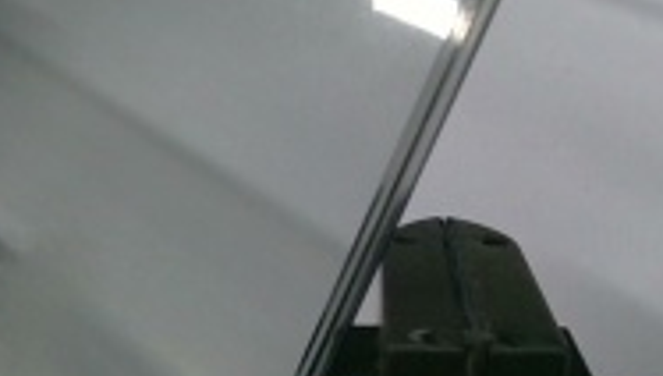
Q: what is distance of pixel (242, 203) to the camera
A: approx. 7.0 in
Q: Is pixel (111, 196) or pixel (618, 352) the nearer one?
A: pixel (618, 352)
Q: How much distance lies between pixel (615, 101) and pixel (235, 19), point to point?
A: approx. 4.0 in
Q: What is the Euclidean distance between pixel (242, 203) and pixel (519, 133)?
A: approx. 2.5 in
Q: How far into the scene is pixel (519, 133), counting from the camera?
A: approx. 6.7 in
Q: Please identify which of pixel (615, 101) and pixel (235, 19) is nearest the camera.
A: pixel (615, 101)
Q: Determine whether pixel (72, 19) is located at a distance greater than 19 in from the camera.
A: no
